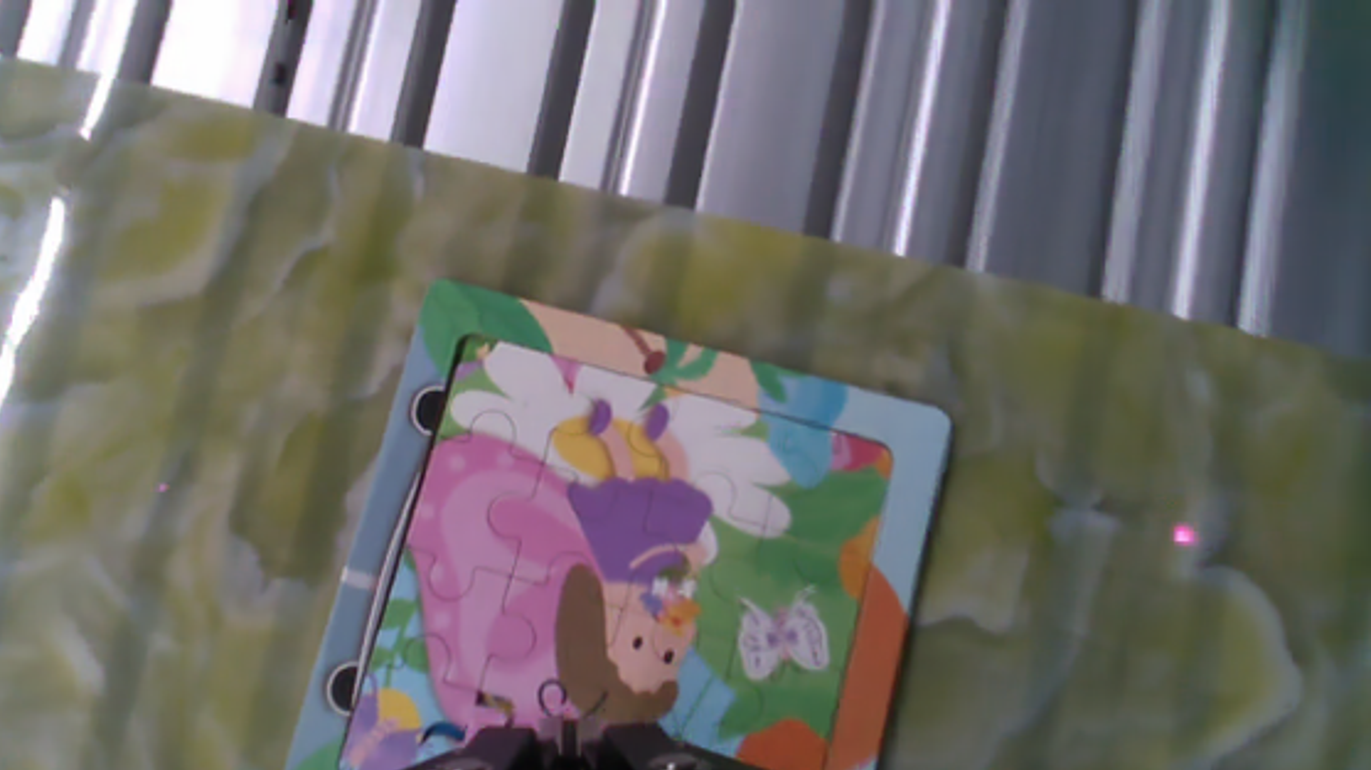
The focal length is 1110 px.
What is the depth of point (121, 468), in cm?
30.5
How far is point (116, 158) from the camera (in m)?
0.316
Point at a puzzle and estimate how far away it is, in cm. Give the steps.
Pixel: (636, 557)
Edge pixels: (354, 540), (895, 682)
Span in pixels = √((895 − 354)² + (682 − 540)²) = 559 px
Real span ≈ 14.9 cm
Distance = focal length × real span / span in pixels = 1110 × 14.9 / 559 = 29.6 cm
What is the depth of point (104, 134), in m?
0.316
